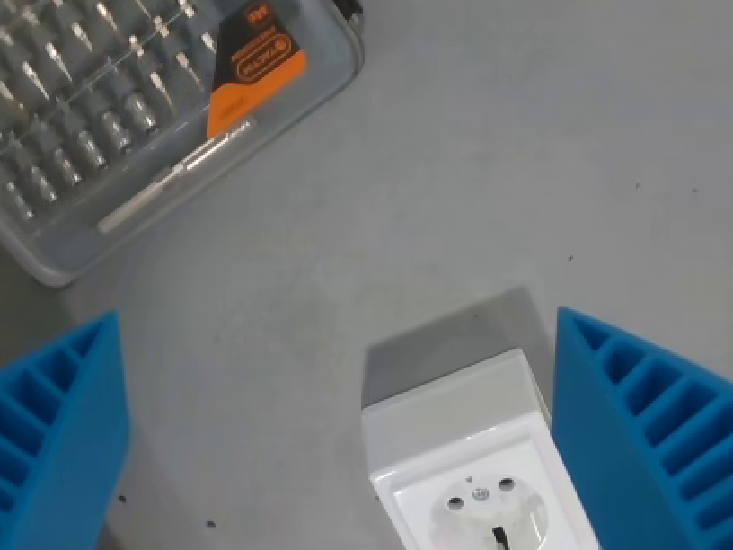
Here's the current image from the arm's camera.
From where this photo was taken, how far away is the white socket at (478, 480)?
Answer:
36.9 centimeters
Is the spot at (291, 63) farther from the camera than the spot at (362, 462), or is it the other way around?
Answer:
the spot at (362, 462)
From where this photo was taken, how far away is the spot at (462, 218)?
Answer:
37.3 centimeters
